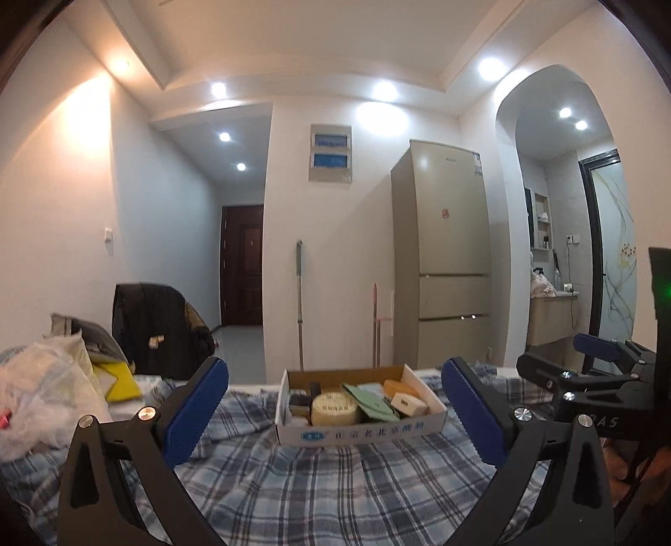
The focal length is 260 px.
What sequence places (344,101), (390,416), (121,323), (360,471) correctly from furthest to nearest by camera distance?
(344,101)
(121,323)
(390,416)
(360,471)

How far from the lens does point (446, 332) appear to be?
1.390 metres

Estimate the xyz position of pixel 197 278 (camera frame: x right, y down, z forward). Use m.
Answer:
(-1.941, -0.070, 3.278)

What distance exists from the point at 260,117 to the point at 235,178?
1859 mm

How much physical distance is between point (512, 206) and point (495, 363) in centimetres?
116.3

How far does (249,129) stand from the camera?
223.2cm

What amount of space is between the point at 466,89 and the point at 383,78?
68.7cm

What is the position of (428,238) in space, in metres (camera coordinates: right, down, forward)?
(0.522, -0.253, 1.361)

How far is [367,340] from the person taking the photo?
182.2cm

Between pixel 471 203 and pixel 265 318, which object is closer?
pixel 471 203

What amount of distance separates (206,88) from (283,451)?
236.5 cm

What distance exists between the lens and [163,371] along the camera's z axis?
115.1 cm

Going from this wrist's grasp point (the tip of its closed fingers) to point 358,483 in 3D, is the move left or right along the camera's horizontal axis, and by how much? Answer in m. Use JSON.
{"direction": "right", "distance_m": 0.026}

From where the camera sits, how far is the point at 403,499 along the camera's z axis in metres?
0.190

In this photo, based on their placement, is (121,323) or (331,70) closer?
(121,323)

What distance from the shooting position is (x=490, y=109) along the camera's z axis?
1424 mm

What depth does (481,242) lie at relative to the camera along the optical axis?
1.389 m

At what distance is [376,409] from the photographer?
323mm

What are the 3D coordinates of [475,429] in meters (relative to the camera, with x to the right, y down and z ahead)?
(0.052, 0.054, 0.075)

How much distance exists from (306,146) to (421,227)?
1085 millimetres

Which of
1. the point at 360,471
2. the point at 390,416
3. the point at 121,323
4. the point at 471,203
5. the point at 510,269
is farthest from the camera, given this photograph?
the point at 510,269

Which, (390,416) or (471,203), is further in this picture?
(471,203)

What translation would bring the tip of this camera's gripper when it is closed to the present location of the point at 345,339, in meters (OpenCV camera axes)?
(0.075, 0.365, 1.677)

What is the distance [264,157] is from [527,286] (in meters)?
3.208

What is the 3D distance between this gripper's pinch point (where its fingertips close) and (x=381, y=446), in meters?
0.256

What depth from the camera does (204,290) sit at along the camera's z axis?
355.2cm

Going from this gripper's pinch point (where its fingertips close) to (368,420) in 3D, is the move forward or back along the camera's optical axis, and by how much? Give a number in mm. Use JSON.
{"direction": "forward", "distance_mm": 187}
